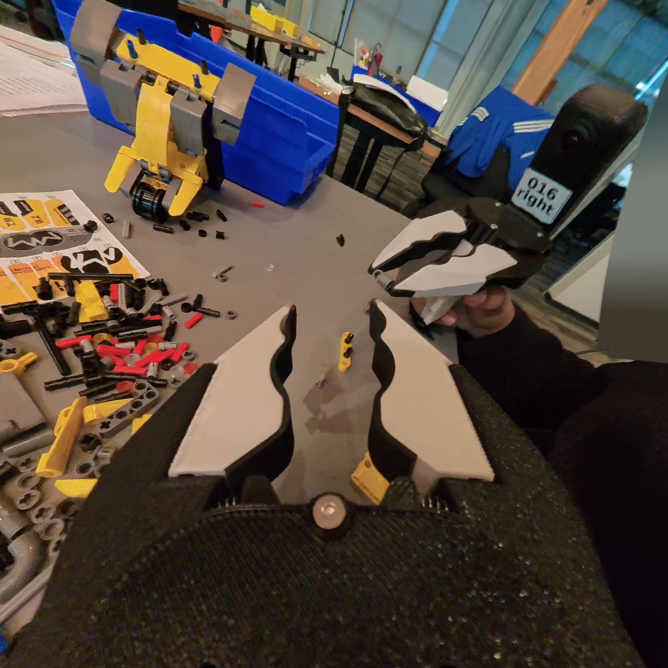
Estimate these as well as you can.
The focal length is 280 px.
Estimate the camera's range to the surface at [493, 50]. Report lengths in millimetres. 4535 millimetres from the camera.
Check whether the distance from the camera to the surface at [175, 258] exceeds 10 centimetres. yes
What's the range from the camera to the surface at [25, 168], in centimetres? It's roughly 25.2 centimetres from the lens.
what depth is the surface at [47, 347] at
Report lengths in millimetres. Looks like 159 millimetres.
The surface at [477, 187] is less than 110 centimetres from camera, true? no
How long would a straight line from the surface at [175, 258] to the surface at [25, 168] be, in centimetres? I get 16.0 centimetres.
